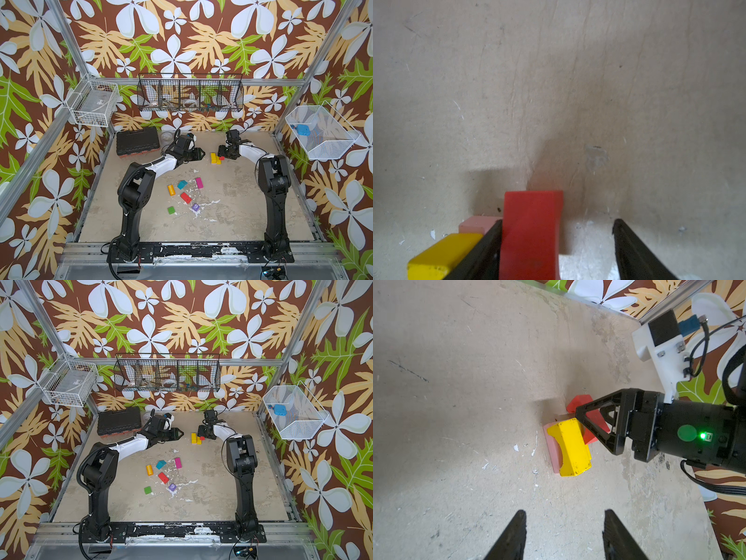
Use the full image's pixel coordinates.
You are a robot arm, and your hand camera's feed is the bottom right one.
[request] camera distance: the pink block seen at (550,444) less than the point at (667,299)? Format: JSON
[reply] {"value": true}
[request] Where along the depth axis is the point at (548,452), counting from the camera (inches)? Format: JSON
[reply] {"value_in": 8.8}
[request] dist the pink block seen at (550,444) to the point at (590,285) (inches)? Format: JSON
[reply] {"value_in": 13.8}
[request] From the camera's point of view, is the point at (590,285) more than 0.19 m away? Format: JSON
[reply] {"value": true}
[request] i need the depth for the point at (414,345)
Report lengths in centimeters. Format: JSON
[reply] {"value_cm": 17.1}
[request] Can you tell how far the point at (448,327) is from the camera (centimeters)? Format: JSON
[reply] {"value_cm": 19.4}
